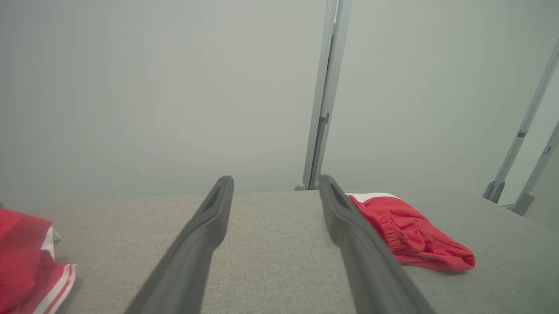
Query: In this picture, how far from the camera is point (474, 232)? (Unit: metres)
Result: 0.357
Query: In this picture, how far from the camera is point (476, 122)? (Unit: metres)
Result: 0.837
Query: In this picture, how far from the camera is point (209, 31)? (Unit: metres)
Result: 0.560
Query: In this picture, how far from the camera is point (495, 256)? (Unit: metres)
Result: 0.302
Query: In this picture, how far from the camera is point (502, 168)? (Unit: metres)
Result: 0.936
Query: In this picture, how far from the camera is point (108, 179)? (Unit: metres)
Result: 0.613
